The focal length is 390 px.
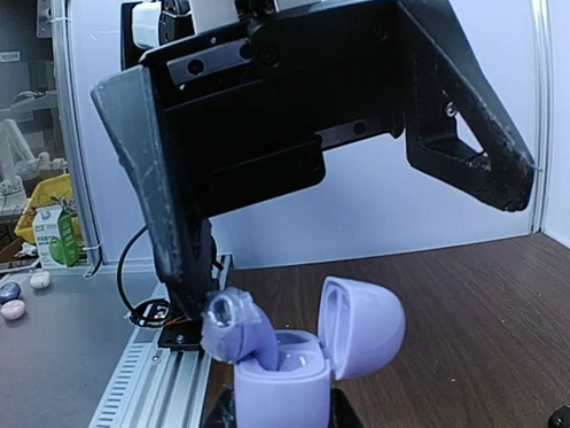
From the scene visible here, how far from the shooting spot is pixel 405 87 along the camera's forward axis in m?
0.135

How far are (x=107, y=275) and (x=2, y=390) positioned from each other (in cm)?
35.8

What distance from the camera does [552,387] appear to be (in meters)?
0.349

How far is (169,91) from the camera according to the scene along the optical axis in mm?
137

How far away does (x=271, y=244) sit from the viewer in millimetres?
780

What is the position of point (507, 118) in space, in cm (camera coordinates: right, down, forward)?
(5.6, -2.3, 8.5)

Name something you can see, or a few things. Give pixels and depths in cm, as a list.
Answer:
- charging case [293, 404]: 6.7 cm

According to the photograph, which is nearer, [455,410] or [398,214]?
[455,410]

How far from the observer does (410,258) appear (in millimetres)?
729

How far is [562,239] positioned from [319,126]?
85.1 centimetres

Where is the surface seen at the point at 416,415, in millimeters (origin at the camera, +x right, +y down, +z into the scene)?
(140, 214, 358)

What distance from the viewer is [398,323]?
77 millimetres

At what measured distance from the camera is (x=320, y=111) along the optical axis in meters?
0.148

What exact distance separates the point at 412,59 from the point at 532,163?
6.1 cm

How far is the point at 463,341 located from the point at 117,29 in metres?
0.785

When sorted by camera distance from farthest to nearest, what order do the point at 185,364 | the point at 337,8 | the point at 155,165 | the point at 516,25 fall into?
the point at 516,25, the point at 185,364, the point at 337,8, the point at 155,165

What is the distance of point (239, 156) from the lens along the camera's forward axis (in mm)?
146

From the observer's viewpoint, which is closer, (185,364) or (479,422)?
(479,422)
